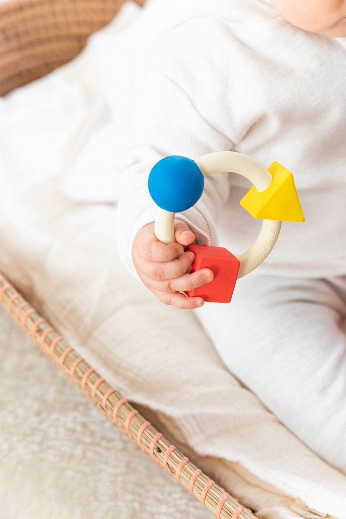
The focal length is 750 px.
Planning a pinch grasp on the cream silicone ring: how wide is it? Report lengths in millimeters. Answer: 84mm or so.
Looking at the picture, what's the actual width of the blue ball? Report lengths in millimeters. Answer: My estimate is 35mm.
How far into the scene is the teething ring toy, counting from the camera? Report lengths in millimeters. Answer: About 513mm.
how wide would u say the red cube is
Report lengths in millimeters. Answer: My estimate is 40mm.
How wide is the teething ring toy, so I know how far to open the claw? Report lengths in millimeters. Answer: roughly 101mm
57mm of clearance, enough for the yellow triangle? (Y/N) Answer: Y
